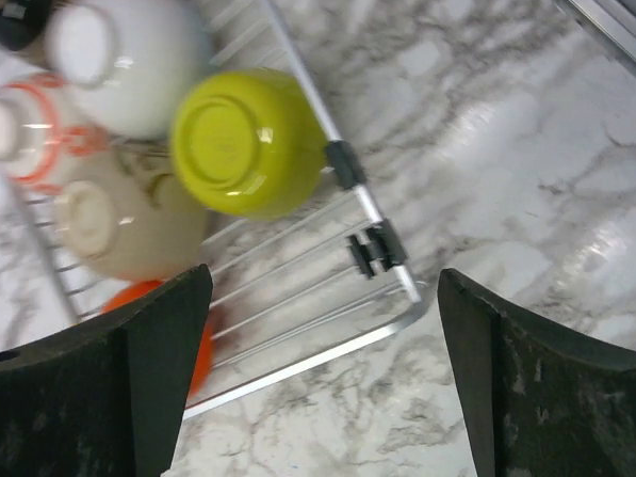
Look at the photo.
Prompt: What lateral correction lines the TCP up with the dish rack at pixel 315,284?
Response: 0.5 in left

Prompt: Give the along-axis distance from the fingertip plane to the lime green bowl at pixel 248,141.
Response: ~5.1 in

Prompt: Work out how far the gripper fingertips are from the beige bowl at pixel 128,220.
Response: ~7.9 in

